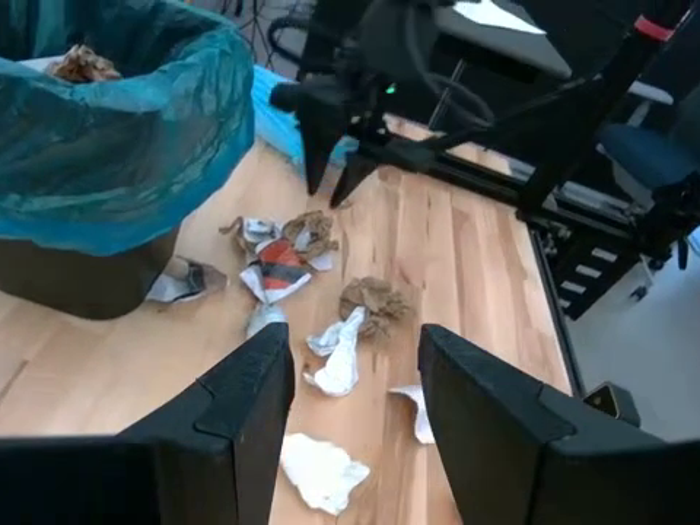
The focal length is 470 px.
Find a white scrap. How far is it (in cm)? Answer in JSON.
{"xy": [323, 471], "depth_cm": 38.0}
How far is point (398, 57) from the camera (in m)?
0.38
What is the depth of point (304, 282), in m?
0.51
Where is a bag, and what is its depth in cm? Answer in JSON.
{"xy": [47, 161], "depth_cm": 27.4}
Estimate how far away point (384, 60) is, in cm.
38.1
